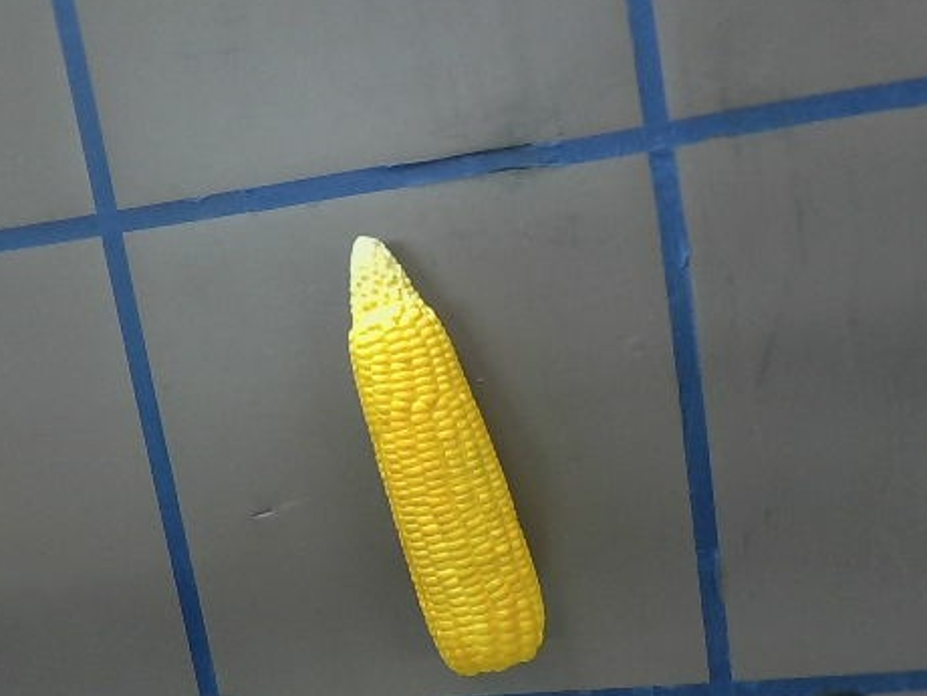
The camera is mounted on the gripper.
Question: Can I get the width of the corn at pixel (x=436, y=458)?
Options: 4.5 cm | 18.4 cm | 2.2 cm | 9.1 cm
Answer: 4.5 cm

